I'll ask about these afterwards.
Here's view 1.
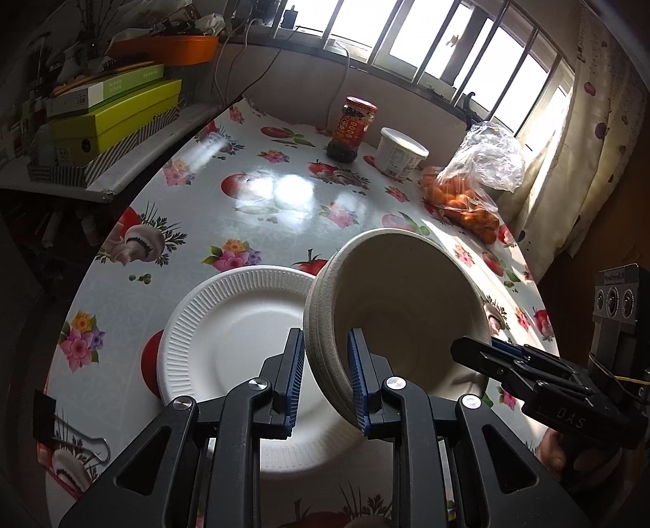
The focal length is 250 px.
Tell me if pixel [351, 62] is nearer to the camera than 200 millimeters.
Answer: No
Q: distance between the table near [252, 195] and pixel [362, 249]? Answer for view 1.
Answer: 229 millimeters
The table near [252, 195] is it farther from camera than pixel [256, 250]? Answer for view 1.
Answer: Yes
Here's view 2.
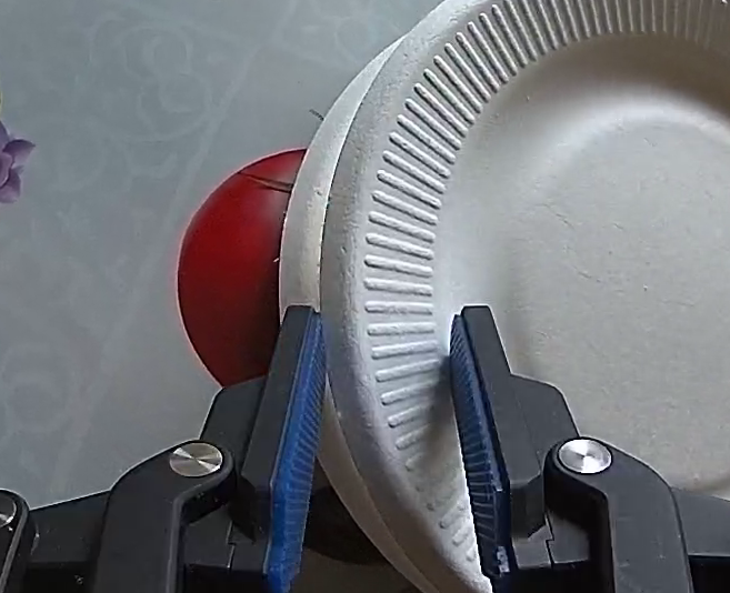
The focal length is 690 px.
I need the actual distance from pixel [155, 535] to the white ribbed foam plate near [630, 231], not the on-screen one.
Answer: 125 millimeters
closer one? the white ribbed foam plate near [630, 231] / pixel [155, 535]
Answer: Pixel [155, 535]
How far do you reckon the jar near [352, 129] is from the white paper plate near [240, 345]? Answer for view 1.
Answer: 428 millimeters
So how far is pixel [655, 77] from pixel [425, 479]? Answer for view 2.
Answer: 117 millimeters
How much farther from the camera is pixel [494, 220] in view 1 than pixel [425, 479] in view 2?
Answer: 340 millimeters
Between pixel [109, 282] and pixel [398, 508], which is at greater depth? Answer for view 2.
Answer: Pixel [109, 282]
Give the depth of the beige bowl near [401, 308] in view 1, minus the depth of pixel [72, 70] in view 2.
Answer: 27 millimeters
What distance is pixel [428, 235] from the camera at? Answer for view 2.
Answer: 134 millimeters
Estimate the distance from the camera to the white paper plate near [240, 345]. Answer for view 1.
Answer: 186 millimeters
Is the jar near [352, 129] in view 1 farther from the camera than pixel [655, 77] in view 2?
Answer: Yes
